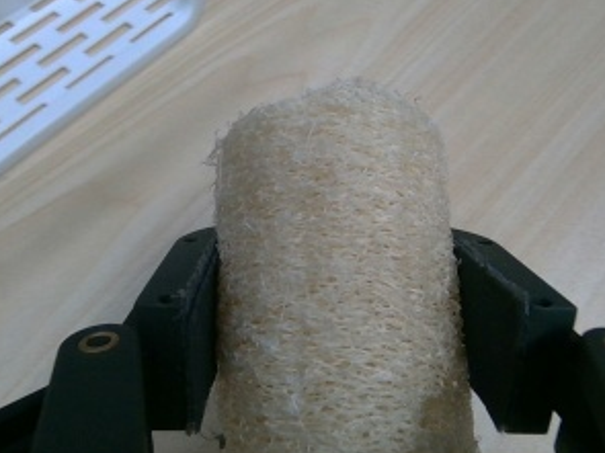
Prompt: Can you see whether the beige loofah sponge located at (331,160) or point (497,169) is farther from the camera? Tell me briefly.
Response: Point (497,169) sits farther back.

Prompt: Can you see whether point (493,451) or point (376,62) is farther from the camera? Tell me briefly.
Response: Point (376,62) sits farther back.

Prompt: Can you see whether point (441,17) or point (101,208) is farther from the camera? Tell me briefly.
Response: Point (441,17) sits farther back.

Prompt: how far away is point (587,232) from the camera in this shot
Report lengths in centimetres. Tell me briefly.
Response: Estimated at 15.7 centimeters.

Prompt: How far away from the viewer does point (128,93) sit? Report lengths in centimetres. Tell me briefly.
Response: The camera is 16.9 centimeters from point (128,93).

